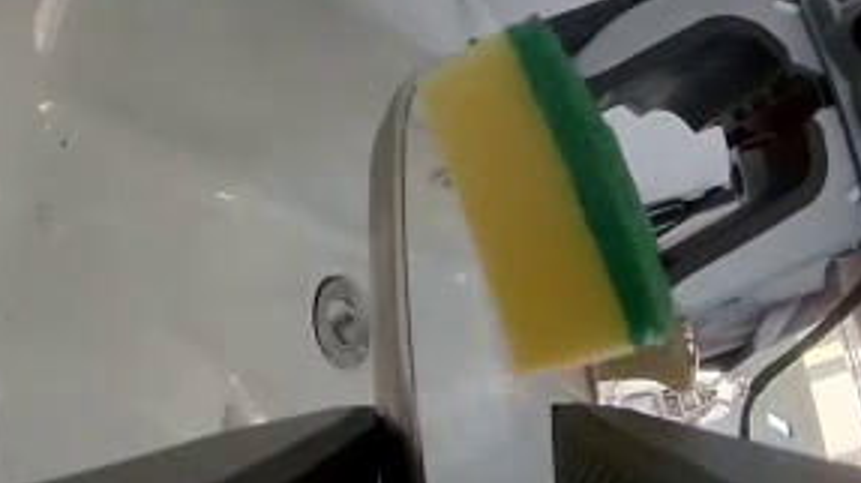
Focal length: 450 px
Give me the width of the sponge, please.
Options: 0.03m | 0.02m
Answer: 0.03m
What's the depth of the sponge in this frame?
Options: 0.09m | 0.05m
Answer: 0.09m
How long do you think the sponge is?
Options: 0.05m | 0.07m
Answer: 0.07m
